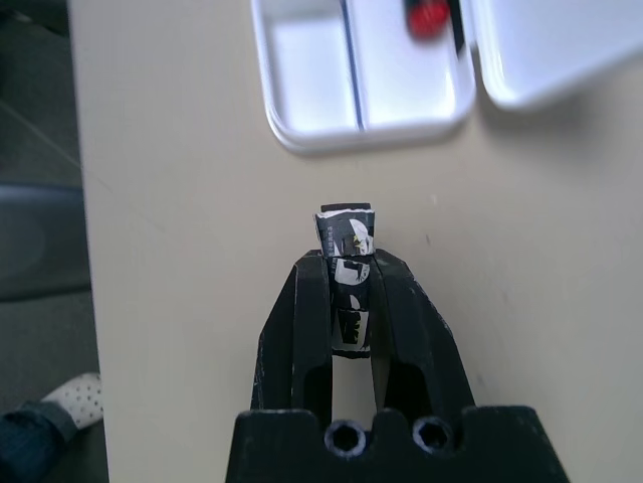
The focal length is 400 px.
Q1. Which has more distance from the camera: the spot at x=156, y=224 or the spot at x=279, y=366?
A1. spot at x=156, y=224

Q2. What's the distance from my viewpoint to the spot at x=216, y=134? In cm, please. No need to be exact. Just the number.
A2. 17

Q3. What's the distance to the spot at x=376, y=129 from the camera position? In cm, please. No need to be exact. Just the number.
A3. 17

